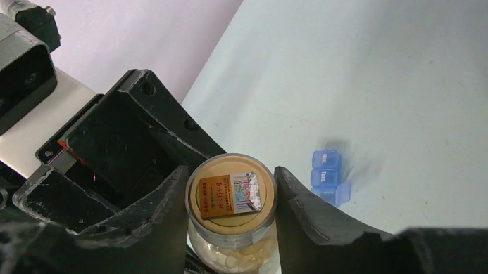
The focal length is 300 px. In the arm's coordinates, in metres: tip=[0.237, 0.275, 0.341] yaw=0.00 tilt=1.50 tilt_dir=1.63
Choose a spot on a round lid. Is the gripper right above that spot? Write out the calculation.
Round lid: pixel (227, 164)
Going straight down, the gripper lands at: (400, 271)
Error right in the picture ≈ 0.010 m (as if seen from straight overhead; perspective puts the point's pixel left of the landing spot)
Error up in the picture ≈ -0.006 m (as if seen from straight overhead; perspective puts the point's pixel above the landing spot)
Picture right, in the arm's axes = (cos(yaw), sin(yaw)) = (cos(0.00), sin(0.00)) = (1.000, 0.000)
Picture up, in the arm's axes = (-sin(yaw), cos(yaw)) = (0.000, 1.000)
Move = error right × picture right + error up × picture up = 0.010 × (1.000, 0.000) + (-0.006) × (0.000, 1.000) = (0.010, -0.006) m
New position = tip + move = (0.237, 0.275) + (0.010, -0.006) = (0.247, 0.269) m
Distance to move = √(0.010² + (-0.006)²) = 0.012 m
Lined up (within 0.02 m)? 0.012 < 0.02, so yes
